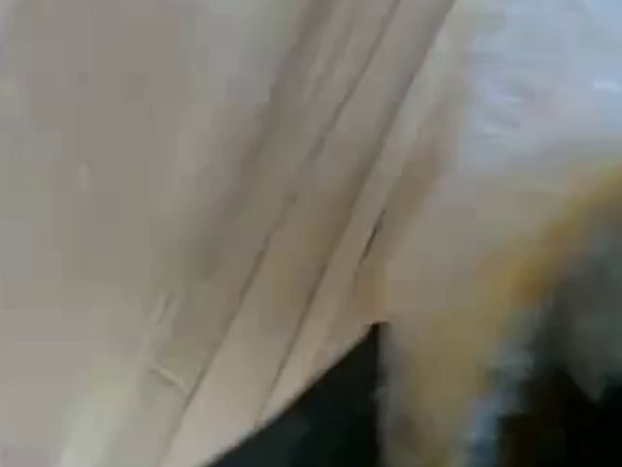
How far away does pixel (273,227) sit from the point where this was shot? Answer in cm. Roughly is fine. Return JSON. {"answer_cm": 14}
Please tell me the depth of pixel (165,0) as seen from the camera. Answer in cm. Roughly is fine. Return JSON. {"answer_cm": 13}
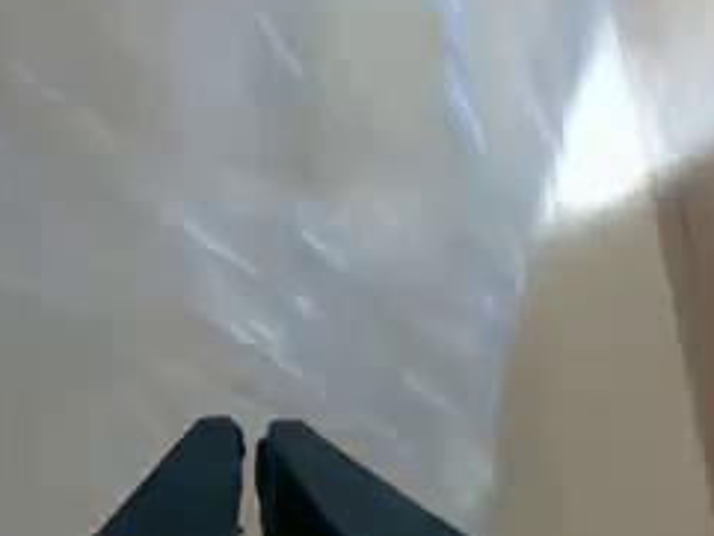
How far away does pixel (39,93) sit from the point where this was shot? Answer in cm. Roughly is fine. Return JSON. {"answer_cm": 15}
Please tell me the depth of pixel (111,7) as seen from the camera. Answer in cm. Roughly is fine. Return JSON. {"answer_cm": 17}
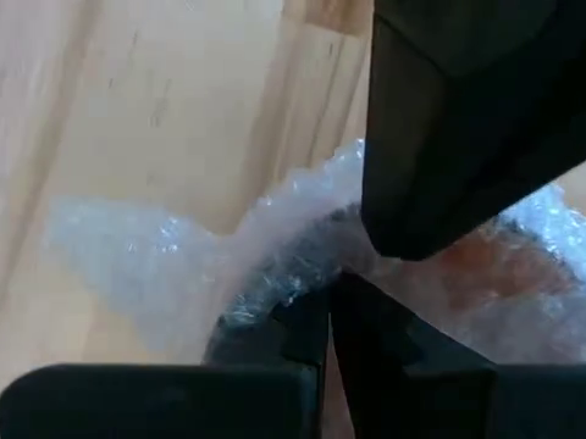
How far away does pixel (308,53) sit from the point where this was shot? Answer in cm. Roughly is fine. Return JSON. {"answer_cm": 16}
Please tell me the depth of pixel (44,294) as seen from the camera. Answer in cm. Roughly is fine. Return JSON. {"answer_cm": 15}
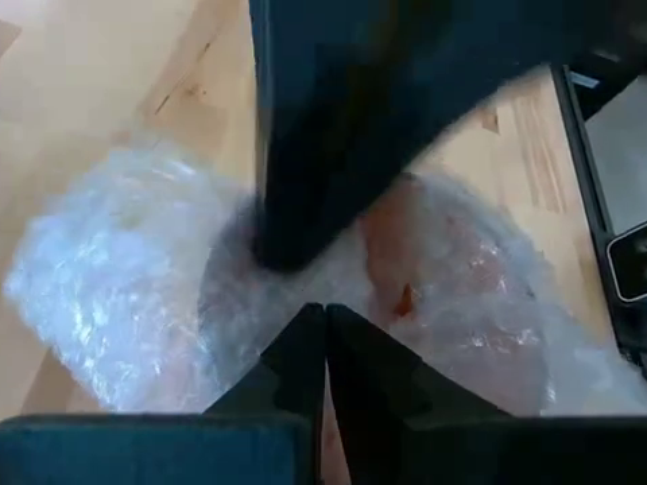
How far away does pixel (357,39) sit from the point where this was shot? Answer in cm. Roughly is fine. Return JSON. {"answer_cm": 7}
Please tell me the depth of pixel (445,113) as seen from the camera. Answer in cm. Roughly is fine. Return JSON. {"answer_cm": 8}
